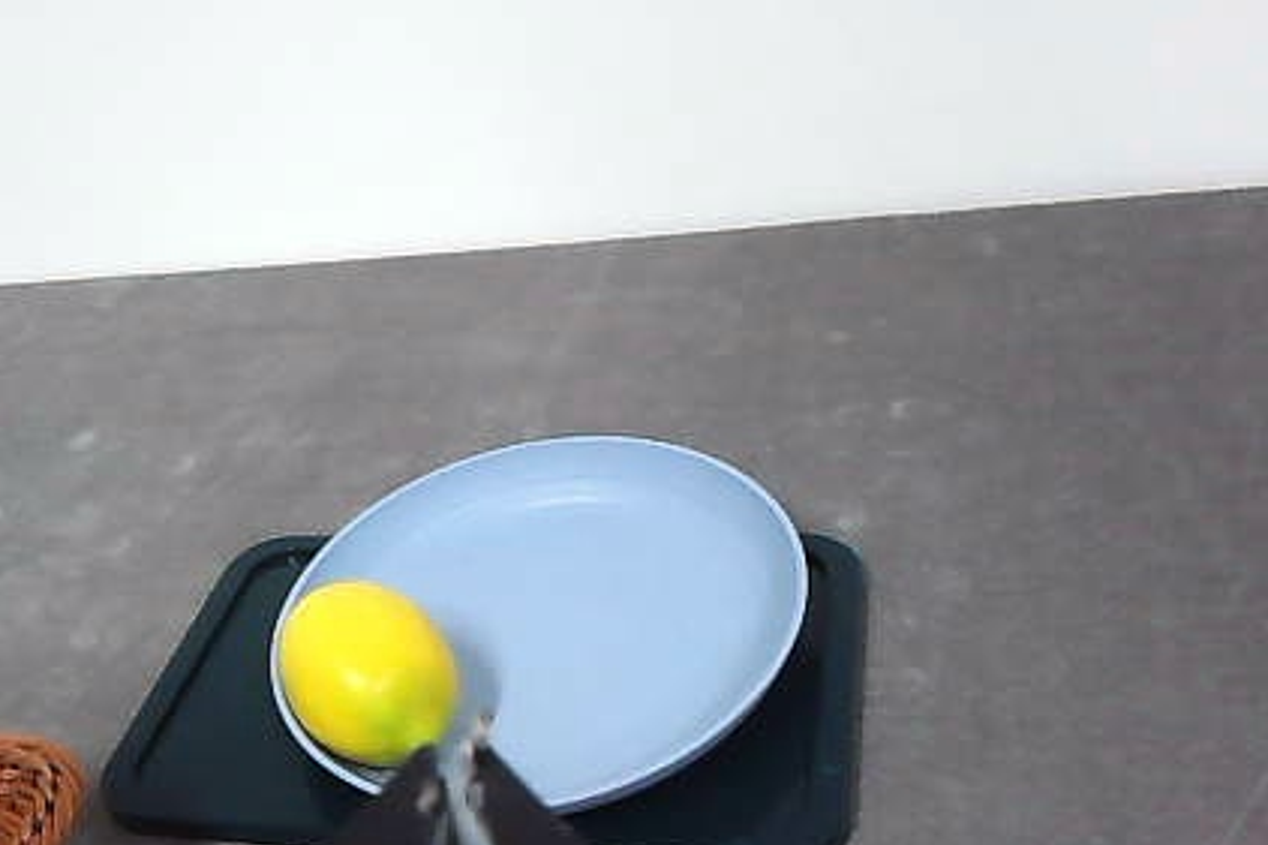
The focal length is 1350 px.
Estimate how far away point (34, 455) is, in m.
0.737
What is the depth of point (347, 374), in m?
0.736
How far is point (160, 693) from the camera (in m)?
0.537
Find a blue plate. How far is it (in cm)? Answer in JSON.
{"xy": [614, 581], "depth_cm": 52.7}
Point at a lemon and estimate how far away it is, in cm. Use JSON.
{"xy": [365, 660], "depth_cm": 45.4}
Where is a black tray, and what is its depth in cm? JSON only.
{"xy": [205, 765], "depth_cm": 50.2}
